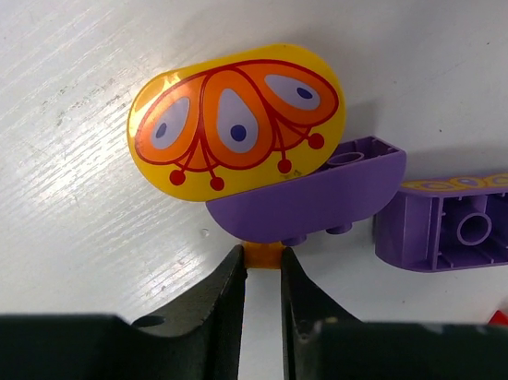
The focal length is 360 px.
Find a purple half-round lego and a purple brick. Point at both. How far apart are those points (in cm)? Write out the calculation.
Purple half-round lego: pixel (307, 200), depth ≈ 11.3 cm
Purple brick: pixel (459, 220), depth ≈ 13.1 cm
Offset across the image ≈ 5.7 cm
Depth offset = 13.1 - 11.3 = 1.8 cm
Total distance = √(offset across the image² + depth offset²) = √(5.7² + 1.8²) = 6.0 cm
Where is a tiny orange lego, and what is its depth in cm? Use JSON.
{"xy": [262, 253], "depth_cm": 14.4}
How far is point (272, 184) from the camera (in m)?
0.110
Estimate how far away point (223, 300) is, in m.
0.089
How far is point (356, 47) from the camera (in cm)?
12.7
